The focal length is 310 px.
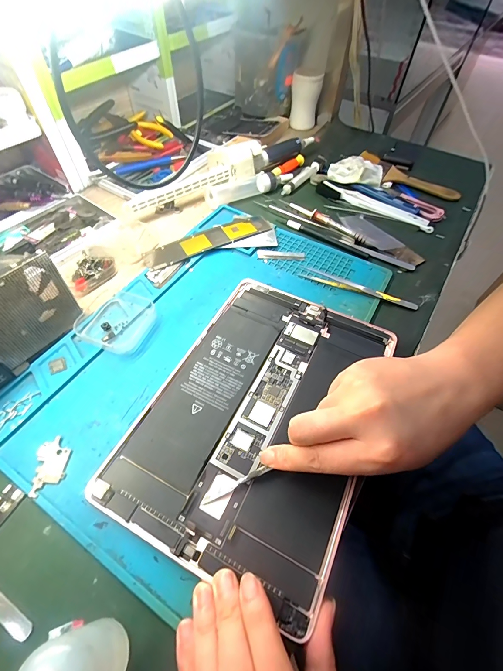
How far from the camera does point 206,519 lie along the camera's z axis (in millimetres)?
217

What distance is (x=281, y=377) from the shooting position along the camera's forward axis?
283 millimetres

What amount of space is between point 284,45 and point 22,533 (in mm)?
719

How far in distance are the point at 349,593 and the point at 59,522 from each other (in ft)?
1.233

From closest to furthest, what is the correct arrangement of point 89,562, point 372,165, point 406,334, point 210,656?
point 210,656, point 89,562, point 406,334, point 372,165

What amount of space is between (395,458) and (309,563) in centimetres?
9.7

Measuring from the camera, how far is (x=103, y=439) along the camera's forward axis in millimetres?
249

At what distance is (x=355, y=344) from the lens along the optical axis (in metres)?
0.308

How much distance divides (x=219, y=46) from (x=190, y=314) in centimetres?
60.5

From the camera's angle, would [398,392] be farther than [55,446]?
No

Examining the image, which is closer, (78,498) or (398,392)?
(398,392)

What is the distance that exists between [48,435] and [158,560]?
13.0 cm

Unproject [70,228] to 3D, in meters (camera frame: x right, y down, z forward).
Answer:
(-0.236, -0.139, 0.402)

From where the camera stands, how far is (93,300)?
0.346 m

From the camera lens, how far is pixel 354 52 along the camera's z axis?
48.3 centimetres

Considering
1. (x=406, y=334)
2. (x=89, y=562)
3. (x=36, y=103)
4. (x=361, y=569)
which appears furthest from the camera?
(x=361, y=569)

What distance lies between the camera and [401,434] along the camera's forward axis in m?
0.179

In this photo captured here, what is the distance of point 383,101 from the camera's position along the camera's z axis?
1.028 m

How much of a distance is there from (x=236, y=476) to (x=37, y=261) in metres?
0.234

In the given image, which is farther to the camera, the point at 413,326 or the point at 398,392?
the point at 413,326

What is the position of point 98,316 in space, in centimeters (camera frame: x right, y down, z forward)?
(-15.6, -1.9, 31.6)

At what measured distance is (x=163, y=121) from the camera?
535 millimetres

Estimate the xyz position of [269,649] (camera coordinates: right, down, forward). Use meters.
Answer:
(0.009, 0.160, 0.157)
